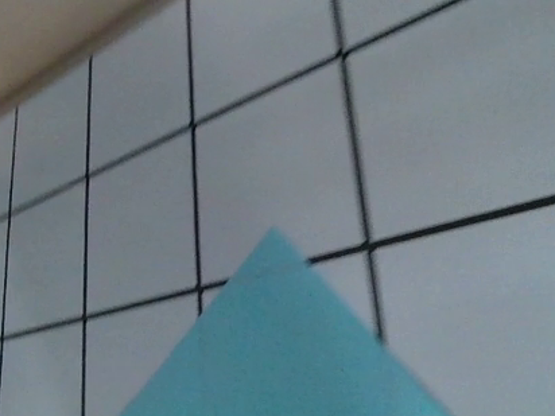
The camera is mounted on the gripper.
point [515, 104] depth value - 217 millimetres
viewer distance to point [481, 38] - 233 millimetres
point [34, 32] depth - 417 millimetres
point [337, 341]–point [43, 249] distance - 248 millimetres
